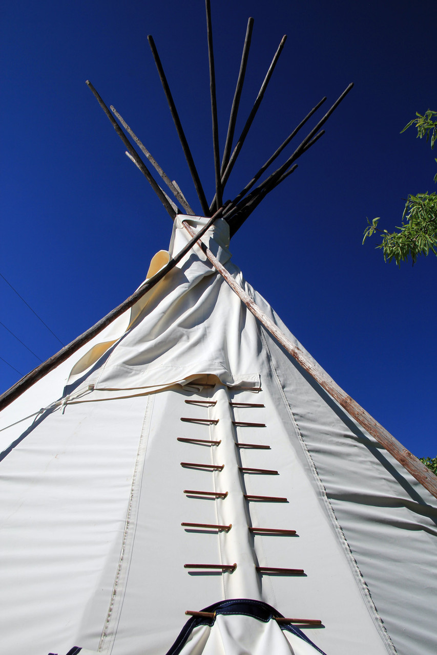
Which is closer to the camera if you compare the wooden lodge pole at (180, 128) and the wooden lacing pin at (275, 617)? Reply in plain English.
Of the wooden lacing pin at (275, 617) and the wooden lodge pole at (180, 128), the one nearer the lens is the wooden lacing pin.
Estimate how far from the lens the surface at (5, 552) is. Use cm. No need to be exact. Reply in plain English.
The surface at (5, 552) appears at a camera distance of 116 centimetres.
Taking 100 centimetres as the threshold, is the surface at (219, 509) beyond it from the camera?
Yep.
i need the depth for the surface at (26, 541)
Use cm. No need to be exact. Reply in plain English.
Looking through the camera, the surface at (26, 541) is about 119 centimetres away.
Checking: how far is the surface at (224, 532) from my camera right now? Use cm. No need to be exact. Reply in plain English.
In camera coordinates, the surface at (224, 532) has a depth of 128 centimetres.
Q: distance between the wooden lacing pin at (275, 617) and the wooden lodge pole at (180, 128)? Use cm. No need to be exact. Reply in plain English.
Measured point to point, the wooden lacing pin at (275, 617) and the wooden lodge pole at (180, 128) are 286 centimetres apart.
